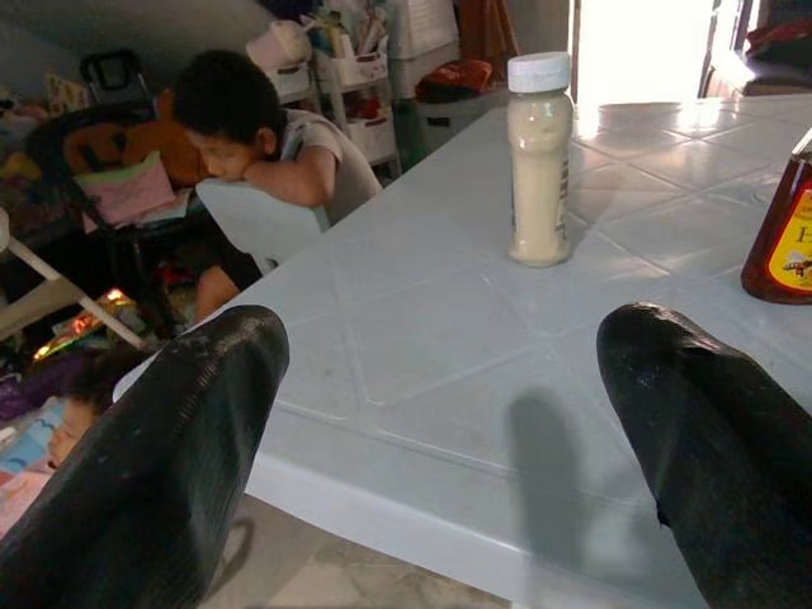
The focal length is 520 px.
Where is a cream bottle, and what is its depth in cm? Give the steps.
Pixel: (541, 159)
Opposite edges: (540, 53), (540, 265)
Size in the image = 265 - 53 = 212 px
Physical size ≈ 13.5 cm
Distance from the camera = focal length * physical size / size in the image = 520 * 13.5 / 212 = 33.1 cm
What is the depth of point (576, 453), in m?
0.23
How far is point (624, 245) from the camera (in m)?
0.39
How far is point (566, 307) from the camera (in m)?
0.33
